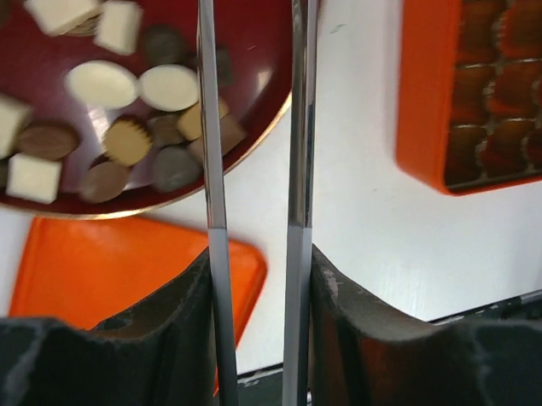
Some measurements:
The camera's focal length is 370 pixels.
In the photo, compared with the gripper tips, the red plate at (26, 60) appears higher.
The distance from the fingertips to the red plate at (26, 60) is 20 cm.
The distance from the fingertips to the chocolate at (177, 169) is 13 cm.
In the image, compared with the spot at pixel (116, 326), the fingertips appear higher.
